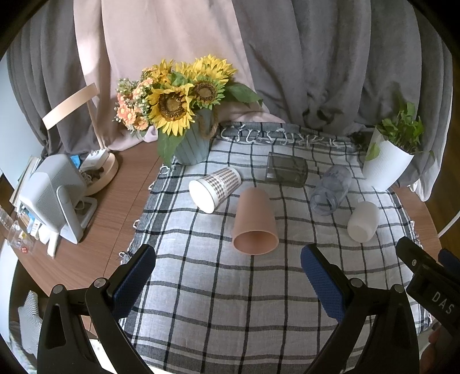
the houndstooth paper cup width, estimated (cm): 5.8
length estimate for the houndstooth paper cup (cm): 10.5
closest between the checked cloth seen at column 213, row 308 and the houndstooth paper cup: checked cloth
